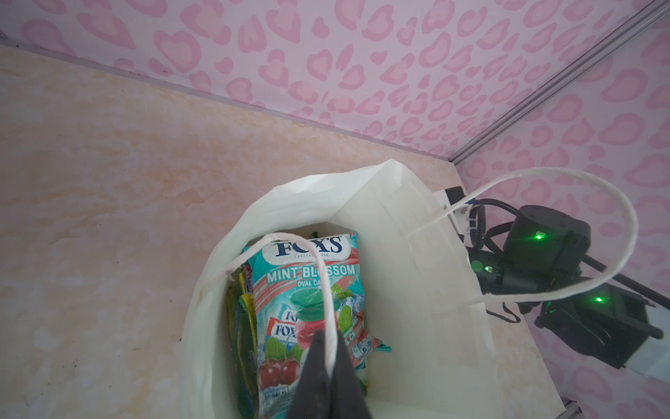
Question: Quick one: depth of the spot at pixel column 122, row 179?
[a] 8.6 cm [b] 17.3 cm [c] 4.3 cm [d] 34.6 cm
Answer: [d]

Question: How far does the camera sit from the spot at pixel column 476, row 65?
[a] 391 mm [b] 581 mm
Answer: [b]

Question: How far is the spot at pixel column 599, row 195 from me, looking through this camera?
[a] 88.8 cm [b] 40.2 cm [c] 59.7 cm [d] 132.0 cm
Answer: [c]

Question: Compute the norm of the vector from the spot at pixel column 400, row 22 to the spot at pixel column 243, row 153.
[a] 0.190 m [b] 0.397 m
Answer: [b]

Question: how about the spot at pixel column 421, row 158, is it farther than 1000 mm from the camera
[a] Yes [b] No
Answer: [b]

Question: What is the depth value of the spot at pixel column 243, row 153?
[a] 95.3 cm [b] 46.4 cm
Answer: [b]

